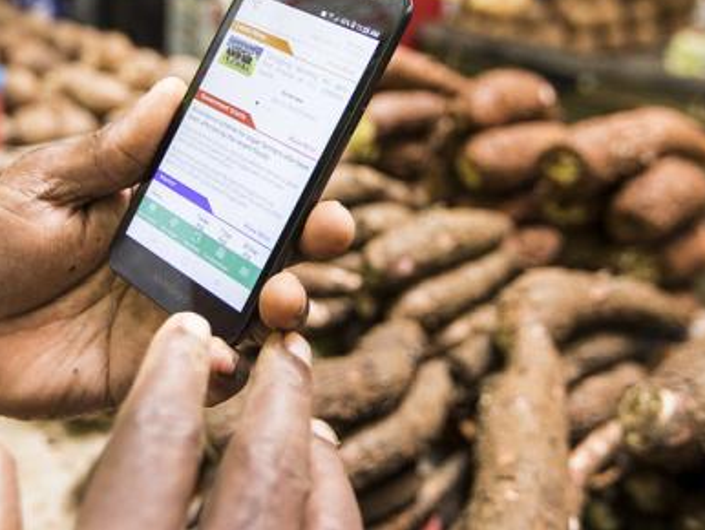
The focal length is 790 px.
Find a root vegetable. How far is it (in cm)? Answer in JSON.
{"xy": [594, 304], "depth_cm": 45.0}
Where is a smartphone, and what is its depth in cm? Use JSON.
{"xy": [256, 134], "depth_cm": 30.6}
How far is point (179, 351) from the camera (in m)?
0.21
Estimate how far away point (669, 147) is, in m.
0.55
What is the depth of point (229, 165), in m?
0.31
